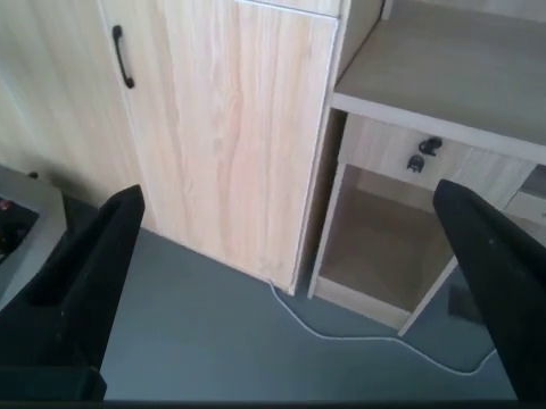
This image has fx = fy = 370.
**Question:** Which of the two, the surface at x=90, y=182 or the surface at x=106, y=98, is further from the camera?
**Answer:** surface at x=90, y=182

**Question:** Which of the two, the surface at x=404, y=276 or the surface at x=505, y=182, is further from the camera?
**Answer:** surface at x=404, y=276

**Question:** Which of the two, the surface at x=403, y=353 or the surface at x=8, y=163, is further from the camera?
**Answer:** surface at x=8, y=163

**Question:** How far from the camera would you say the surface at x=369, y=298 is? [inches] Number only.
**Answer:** 39.5

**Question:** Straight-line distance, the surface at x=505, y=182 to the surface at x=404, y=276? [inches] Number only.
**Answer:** 18.6

